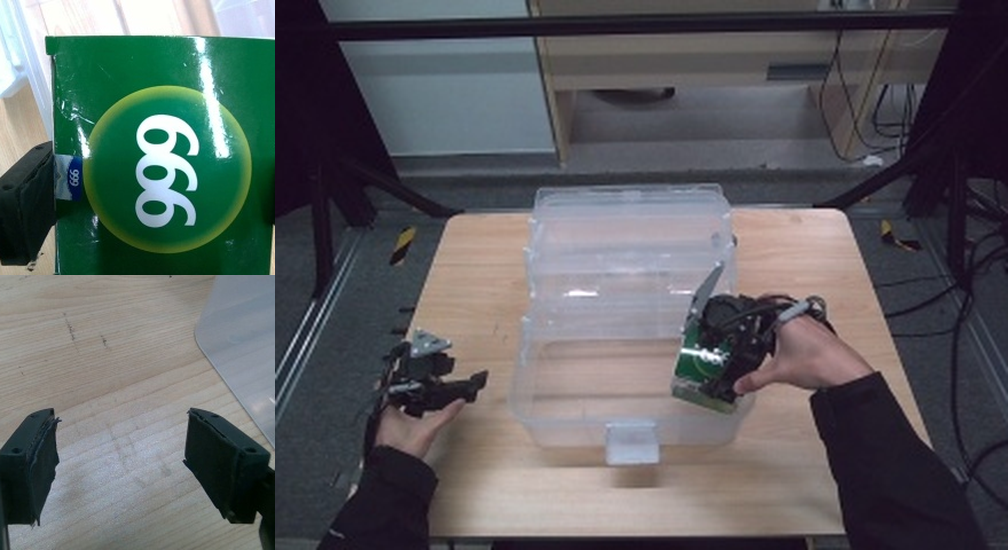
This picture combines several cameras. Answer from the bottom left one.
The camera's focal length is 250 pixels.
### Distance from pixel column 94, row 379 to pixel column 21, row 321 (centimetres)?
8.0 cm.

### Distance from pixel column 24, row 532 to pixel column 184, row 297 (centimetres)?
20.6 cm.

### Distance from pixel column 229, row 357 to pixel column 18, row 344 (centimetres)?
15.3 cm.

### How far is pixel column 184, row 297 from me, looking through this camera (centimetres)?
21.2 cm.

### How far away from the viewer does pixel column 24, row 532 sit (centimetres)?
12.3 cm.

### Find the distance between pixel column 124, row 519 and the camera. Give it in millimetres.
133 mm.

